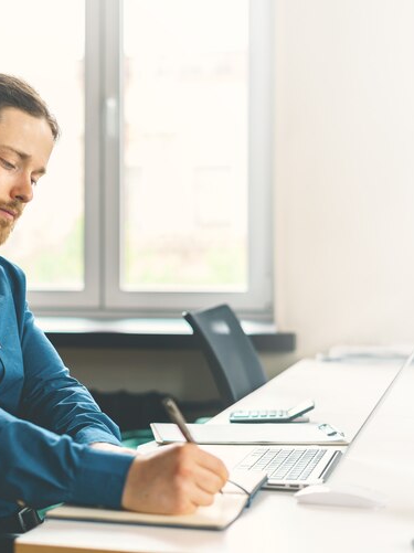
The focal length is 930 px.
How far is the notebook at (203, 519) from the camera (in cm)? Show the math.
Edge pixels: (46, 519), (265, 474)
Real size ≈ 25.8 cm
Size in the image = √((265 - 46)² + (519 - 474)²) = 224 px
Distance from the camera = focal length · real size / size in the image = 930 · 25.8 / 224 = 107.1 cm
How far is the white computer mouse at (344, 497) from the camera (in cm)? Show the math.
Edge pixels: (296, 492), (384, 500)
Real size ≈ 10.6 cm
Size in the image = √((384 - 296)² + (500 - 492)²) = 88 px
Distance from the camera = focal length · real size / size in the image = 930 · 10.6 / 88 = 112.0 cm
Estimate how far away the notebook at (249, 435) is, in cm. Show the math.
Edge pixels: (152, 433), (344, 434)
Real size ≈ 32.4 cm
Size in the image = √((344 - 152)² + (434 - 433)²) = 192 px
Distance from the camera = focal length · real size / size in the image = 930 · 32.4 / 192 = 156.9 cm
